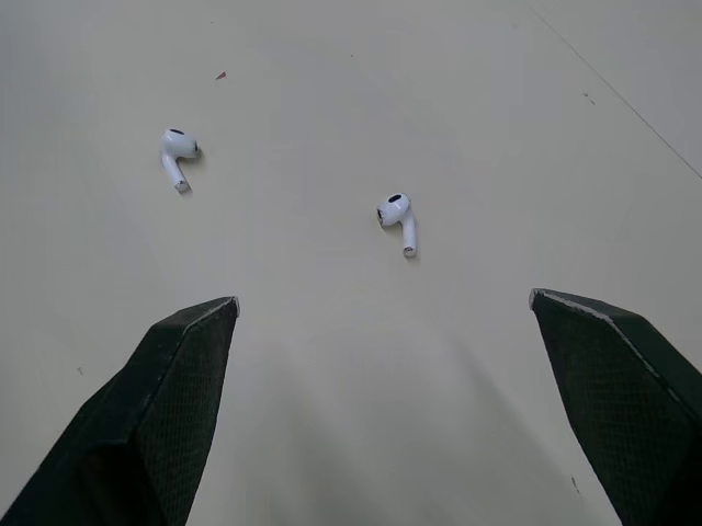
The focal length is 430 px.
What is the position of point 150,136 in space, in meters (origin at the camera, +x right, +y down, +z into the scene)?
(-0.099, -0.064, 0.208)

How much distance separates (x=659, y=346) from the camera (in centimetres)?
6.7

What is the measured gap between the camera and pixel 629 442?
68mm

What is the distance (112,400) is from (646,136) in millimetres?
294

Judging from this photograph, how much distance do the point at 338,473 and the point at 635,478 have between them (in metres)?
0.087

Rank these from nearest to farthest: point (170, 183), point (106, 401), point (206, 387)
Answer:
1. point (106, 401)
2. point (206, 387)
3. point (170, 183)

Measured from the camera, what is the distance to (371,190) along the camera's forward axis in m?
0.207

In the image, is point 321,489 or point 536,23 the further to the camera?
point 536,23

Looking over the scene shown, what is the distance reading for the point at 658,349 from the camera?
0.067 metres

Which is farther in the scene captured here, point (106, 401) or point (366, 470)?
point (366, 470)

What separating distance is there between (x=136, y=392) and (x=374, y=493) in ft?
0.316

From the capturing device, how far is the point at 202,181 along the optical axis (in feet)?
0.659

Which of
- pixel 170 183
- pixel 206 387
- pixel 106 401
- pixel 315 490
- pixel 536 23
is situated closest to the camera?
pixel 106 401

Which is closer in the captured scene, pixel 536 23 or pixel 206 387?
pixel 206 387

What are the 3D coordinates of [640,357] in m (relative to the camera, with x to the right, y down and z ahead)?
(0.045, 0.014, 0.065)

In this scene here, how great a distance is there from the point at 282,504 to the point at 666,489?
0.092 metres

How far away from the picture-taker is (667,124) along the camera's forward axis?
25.2 centimetres

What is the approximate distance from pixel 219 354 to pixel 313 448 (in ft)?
0.187

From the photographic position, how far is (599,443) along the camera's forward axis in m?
0.076

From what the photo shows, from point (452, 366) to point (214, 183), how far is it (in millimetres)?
135

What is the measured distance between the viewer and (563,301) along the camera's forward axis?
0.089 m

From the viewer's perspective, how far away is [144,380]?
0.063 metres

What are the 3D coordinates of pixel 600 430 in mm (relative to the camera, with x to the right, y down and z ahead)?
(44, 29, 75)
